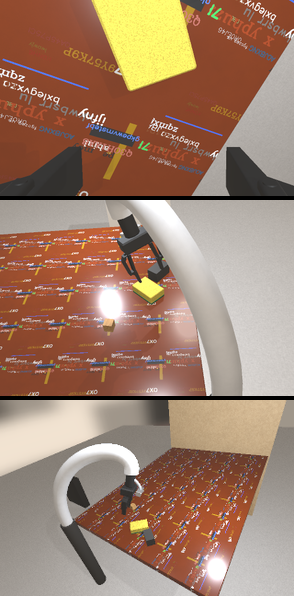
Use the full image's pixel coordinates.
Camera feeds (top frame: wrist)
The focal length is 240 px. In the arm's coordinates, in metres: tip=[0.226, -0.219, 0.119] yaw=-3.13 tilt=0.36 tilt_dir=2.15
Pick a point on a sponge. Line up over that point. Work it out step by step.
Sponge: at (142, 18)
Spot straight below the gripper: (137, 77)
Gap right in the picture ~ 0.006 m
Gap up in the picture ~ 0.061 m
Picture right, in the arm's axes = (cos(yaw), sin(yaw)) = (cos(-3.13), sin(-3.13)) = (-1.000, -0.012)
Picture up, in the arm's axes = (-sin(yaw), cos(yaw)) = (0.012, -1.000)
Move = gap right * picture right + gap up * picture up = 0.006 * (-1.000, -0.012) + 0.061 * (0.012, -1.000) = (-0.005, -0.061) m
New position = tip + move = (0.226, -0.219) + (-0.005, -0.061) = (0.221, -0.280) m
Distance to move = sqrt((-0.005)**2 + (-0.061)**2) = 0.061 m
Lined up to begin with (within 0.02 m)? 0.061 >= 0.02, so no
